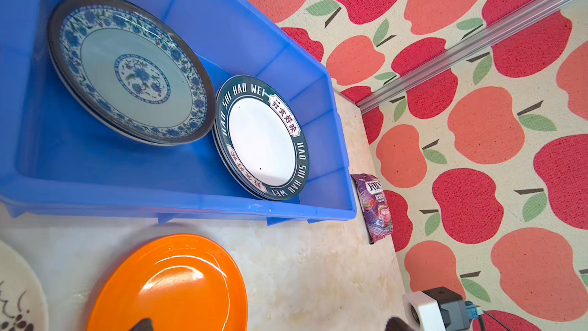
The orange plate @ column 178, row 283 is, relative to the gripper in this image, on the left.
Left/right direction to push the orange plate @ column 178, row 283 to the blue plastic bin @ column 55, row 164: left.
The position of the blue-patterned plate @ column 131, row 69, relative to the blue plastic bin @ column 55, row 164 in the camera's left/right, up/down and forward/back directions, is 37 mm right, 94 mm up and 43 mm forward.
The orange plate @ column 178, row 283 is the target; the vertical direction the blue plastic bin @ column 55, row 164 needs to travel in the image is down.
